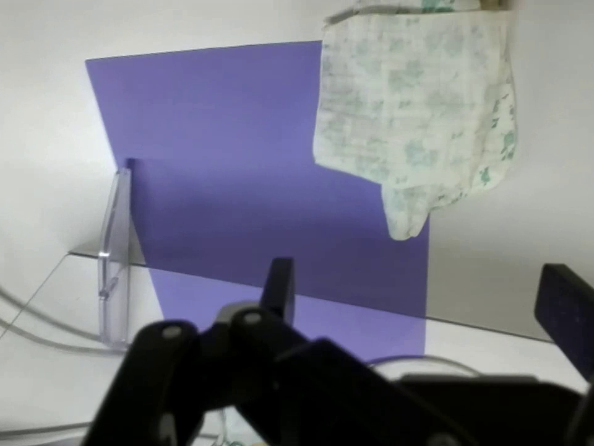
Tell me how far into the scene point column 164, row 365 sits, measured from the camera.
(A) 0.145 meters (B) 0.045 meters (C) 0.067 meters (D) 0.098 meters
D
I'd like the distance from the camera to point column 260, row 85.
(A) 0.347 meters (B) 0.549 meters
A
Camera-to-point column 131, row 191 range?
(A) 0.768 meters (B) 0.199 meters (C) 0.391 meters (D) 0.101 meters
C
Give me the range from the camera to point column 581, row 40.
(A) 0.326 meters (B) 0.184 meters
A
